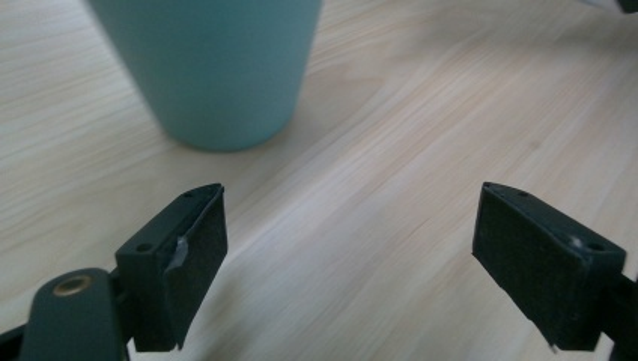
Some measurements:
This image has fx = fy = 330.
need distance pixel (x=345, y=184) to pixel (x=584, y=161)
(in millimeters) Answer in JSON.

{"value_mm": 142}

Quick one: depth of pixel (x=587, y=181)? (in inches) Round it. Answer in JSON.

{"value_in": 7}

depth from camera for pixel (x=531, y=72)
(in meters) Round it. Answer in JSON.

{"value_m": 0.22}

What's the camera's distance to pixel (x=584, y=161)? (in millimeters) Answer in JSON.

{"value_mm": 182}

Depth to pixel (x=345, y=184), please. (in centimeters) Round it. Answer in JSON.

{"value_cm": 15}

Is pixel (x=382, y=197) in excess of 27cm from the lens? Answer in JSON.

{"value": false}

